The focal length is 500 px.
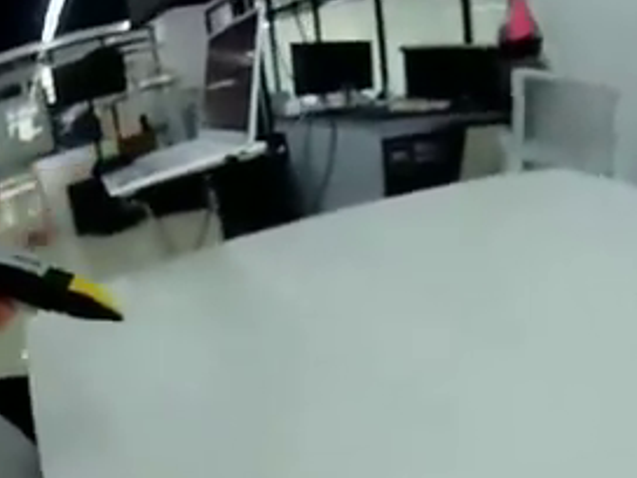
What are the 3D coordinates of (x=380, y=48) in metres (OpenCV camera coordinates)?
(0.538, -1.712, 4.136)

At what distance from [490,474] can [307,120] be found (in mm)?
2362

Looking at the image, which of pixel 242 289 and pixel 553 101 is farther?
pixel 553 101

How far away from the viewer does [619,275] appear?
530 mm

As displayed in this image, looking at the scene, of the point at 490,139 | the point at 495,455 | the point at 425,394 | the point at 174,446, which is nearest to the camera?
the point at 495,455

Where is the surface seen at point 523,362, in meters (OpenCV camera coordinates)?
(0.171, 0.095, 0.376)

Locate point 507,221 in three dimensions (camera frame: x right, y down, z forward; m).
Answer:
(0.288, -0.037, 0.727)

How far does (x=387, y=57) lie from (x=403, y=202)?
143.06 inches

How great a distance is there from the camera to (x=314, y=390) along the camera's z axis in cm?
36.4

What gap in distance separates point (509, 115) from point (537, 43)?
0.44 metres

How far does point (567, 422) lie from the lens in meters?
0.30

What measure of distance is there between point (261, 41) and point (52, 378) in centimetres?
59.9

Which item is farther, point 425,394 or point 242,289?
point 242,289

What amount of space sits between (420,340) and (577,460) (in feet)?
0.59

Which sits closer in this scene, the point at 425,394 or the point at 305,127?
the point at 425,394

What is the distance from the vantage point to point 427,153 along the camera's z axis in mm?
2331

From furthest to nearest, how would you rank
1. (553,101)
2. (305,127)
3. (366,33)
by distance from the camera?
(366,33), (305,127), (553,101)

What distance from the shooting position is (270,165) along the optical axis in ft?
9.15

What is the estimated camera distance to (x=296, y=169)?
264.8 cm

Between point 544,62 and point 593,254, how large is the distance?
2.09m

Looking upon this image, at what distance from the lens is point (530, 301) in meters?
0.48

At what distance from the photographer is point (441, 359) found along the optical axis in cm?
38.8

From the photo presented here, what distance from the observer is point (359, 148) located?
231.8 cm
